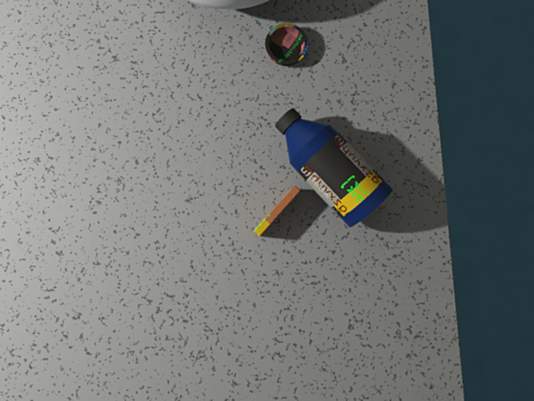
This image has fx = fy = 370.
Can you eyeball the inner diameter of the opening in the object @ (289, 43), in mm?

44

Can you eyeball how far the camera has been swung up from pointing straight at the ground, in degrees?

6

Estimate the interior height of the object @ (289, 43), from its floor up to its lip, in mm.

11

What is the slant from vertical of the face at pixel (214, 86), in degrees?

90

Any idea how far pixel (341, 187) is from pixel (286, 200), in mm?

65

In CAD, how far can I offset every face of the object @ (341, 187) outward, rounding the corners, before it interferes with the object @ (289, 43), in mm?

65

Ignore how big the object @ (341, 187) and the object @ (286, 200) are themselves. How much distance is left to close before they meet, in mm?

12

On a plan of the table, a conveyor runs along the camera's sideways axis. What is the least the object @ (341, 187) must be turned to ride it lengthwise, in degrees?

48

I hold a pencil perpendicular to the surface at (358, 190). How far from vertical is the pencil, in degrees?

8

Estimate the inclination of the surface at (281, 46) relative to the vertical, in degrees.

90

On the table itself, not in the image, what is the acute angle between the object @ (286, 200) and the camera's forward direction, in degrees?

42

